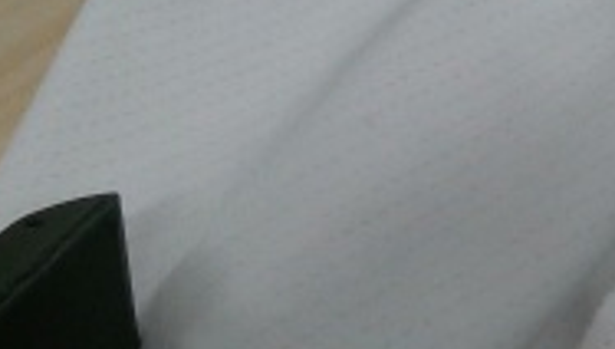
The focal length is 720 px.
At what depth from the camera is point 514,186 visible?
3.70 inches

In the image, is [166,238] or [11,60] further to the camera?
[11,60]

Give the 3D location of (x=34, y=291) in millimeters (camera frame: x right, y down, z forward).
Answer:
(-26, 11, 72)

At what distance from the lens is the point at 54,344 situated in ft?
0.247

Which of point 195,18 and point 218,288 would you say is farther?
point 195,18

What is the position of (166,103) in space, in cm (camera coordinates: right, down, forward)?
(-2.3, -1.2, 12.2)

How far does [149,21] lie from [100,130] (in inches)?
0.89

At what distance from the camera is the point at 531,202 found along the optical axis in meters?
0.093

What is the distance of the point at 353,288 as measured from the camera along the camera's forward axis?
0.090 m

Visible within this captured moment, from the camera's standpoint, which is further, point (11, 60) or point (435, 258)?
point (11, 60)

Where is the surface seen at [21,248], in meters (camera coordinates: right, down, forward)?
(-0.029, 0.008, 0.077)

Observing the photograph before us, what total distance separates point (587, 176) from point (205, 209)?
5.2 centimetres

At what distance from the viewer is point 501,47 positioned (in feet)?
0.341

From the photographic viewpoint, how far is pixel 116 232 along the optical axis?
0.086m

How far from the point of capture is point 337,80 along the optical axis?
0.106 m

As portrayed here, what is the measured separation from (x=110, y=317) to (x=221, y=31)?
0.060 meters

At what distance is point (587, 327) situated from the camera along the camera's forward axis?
0.086m

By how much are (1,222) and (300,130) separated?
0.048 metres

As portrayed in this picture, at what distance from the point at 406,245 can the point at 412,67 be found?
28 mm

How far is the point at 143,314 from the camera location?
0.094 metres

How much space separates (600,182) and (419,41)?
0.034 meters
